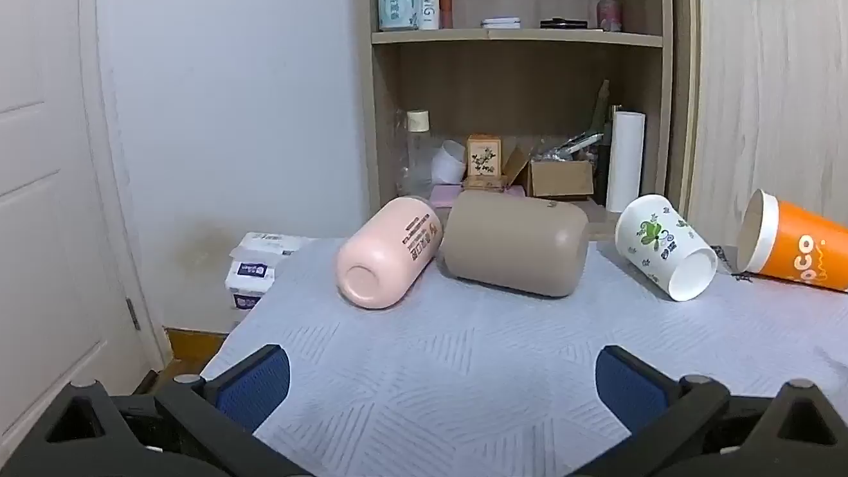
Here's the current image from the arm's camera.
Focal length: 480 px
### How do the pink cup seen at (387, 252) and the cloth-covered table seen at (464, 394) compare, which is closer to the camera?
cloth-covered table

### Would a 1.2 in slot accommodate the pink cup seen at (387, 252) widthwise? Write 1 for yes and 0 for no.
0

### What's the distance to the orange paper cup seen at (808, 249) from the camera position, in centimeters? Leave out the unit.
34.0

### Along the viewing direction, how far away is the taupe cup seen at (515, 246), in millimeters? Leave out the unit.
364

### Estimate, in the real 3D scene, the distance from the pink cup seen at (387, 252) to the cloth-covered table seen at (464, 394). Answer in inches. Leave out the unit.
4.9

